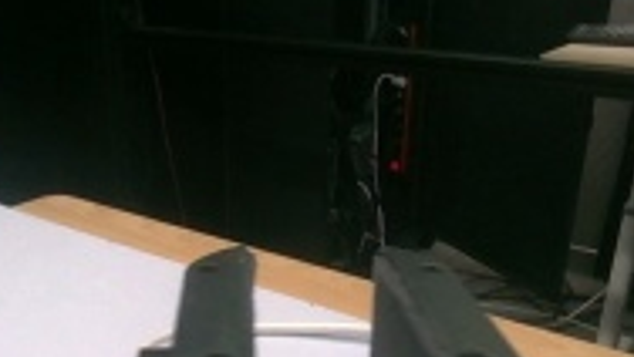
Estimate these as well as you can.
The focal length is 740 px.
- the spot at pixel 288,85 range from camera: 175.0 cm
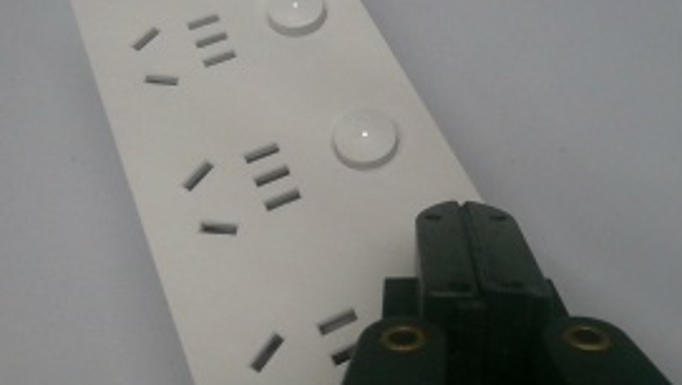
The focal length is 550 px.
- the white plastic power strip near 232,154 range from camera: 12.5 cm
